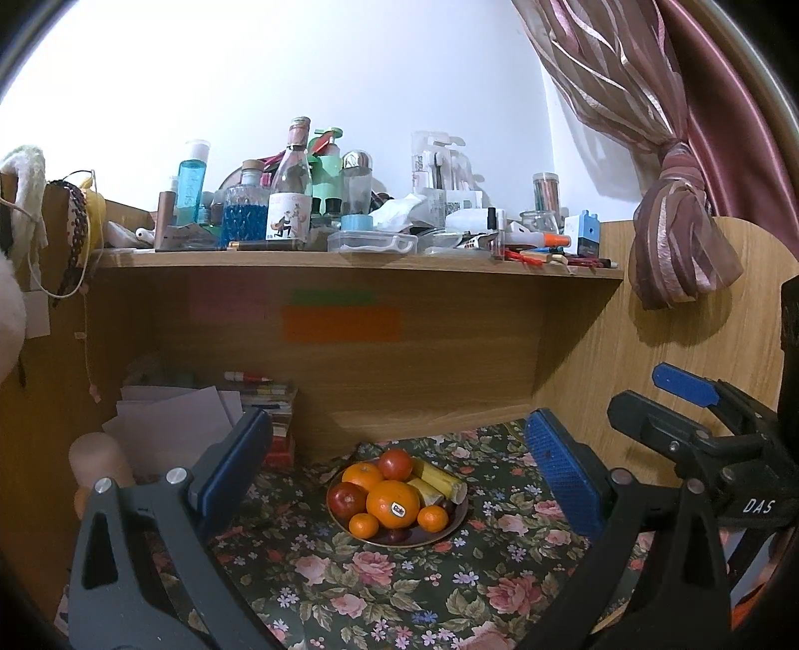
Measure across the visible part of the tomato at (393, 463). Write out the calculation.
Real span ~ 4.6 cm
Edge pixels: (377, 462), (412, 466)
Span in pixels = sqrt((412 - 377)**2 + (466 - 462)**2) = 35 px
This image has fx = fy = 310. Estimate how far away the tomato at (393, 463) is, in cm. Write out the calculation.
Depth = focal length * real span / span in pixels = 310 * 4.6 / 35 = 40.7 cm
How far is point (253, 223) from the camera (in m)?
0.306
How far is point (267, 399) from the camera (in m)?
0.426
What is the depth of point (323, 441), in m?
0.545
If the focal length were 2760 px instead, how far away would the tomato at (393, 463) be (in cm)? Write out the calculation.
Depth = focal length * real span / span in pixels = 2760 * 4.6 / 35 = 362.7 cm
